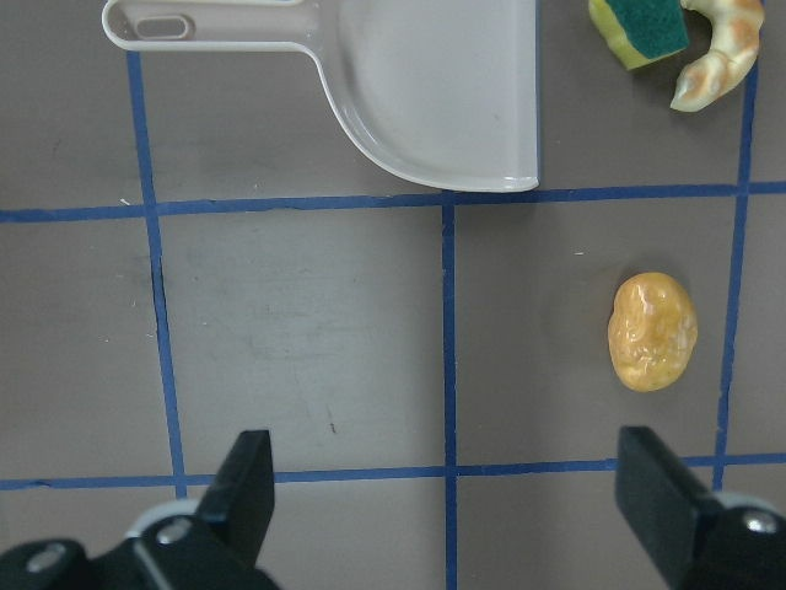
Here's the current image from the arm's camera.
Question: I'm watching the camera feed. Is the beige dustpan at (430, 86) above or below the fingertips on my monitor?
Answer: Above.

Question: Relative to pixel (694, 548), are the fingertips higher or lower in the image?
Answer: Higher.

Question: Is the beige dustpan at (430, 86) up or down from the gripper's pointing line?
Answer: Up.

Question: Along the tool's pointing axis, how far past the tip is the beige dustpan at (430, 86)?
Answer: 319 millimeters.

